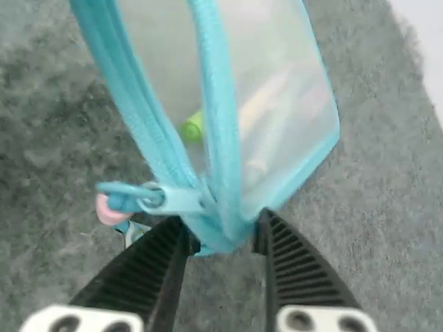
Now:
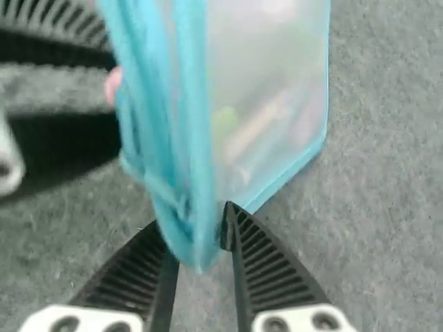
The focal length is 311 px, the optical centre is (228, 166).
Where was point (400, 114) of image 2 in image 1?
[366, 170]
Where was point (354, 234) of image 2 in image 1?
hidden
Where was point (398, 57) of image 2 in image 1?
[368, 117]
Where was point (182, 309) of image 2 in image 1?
out of view
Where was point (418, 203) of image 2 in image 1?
[375, 260]
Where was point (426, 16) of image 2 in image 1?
[394, 87]
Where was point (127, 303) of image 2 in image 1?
on the gripper
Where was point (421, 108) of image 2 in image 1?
[384, 168]
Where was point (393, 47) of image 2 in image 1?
[365, 108]
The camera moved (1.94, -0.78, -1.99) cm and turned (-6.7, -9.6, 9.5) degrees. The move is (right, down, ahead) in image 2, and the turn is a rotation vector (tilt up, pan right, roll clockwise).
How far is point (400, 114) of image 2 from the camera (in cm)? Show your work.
Same point in image 1: (366, 170)
Lens distortion: small
Without the rotation = (366, 170) rotated by (6.7, 9.6, -9.5) degrees = (431, 102)
Shift in x = 431 − 400 = 31 px
Pixels from centre = 431 − 228 = 203 px
Depth = (focal length × move right − pixels from centre × move ahead) ÷ shift = (311 × 1.94 − 203 × (-1.99)) ÷ 31 = (603.34 − (-403.97)) ÷ 31 = 1007.31 ÷ 31 = 32.5 cm
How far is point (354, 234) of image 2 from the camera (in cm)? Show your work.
Same point in image 1: hidden, so can't triangulate
Estimated depth ≈ 26.6 cm
